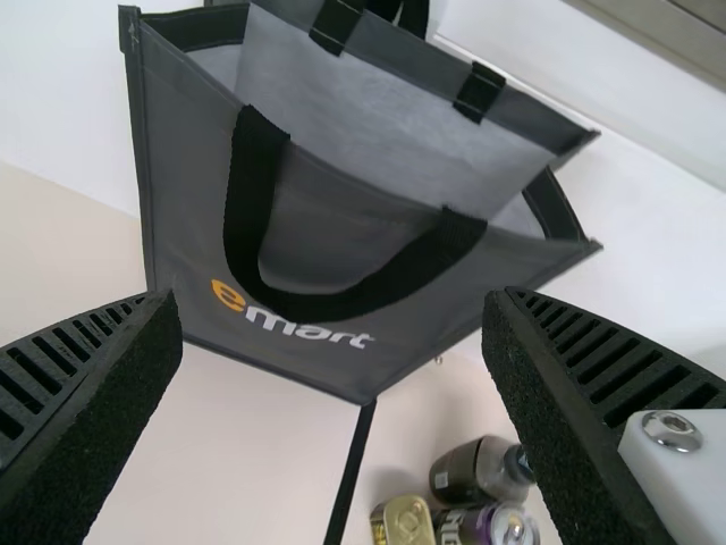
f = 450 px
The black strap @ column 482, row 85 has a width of 2.5 centimeters.
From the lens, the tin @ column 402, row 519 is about 48.9 centimeters away.
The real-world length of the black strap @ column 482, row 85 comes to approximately 3.7 centimeters.
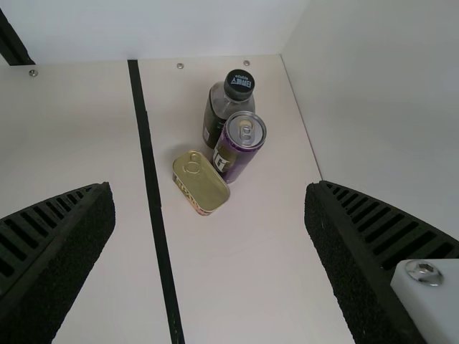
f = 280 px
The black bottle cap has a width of 3.7 centimeters.
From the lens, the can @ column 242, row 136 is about 36.0 centimeters away.
